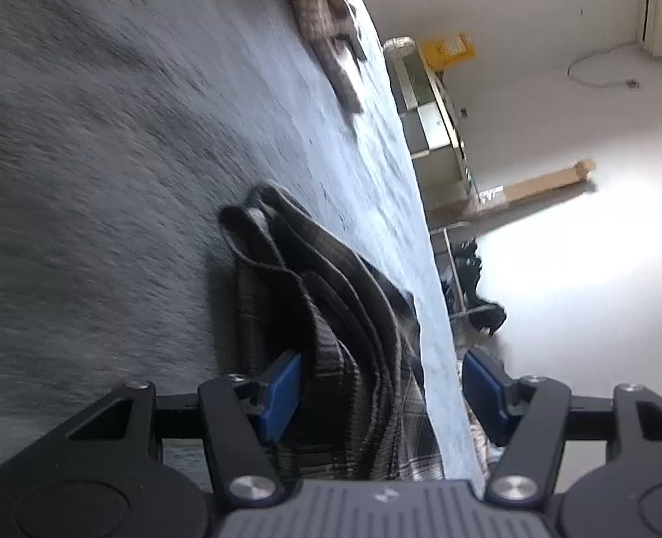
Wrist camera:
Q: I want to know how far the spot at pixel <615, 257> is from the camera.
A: about 180.0 centimeters
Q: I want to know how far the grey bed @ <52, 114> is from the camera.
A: about 11.2 centimeters
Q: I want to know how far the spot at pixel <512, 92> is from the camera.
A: about 240.3 centimeters
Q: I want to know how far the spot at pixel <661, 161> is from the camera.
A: about 185.4 centimeters
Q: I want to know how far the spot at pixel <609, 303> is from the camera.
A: about 173.6 centimeters
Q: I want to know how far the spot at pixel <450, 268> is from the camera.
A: about 196.9 centimeters
